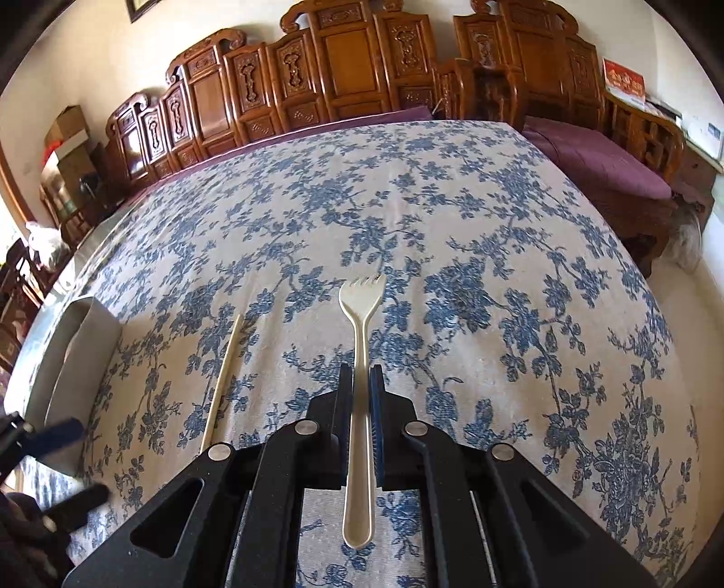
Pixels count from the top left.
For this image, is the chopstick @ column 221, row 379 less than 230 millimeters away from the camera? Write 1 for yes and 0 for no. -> 1
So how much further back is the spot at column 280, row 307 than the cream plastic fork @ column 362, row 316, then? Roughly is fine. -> approximately 72 millimeters
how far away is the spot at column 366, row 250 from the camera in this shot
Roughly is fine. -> approximately 230 millimeters
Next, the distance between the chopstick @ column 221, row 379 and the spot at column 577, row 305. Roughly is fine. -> approximately 260 millimeters
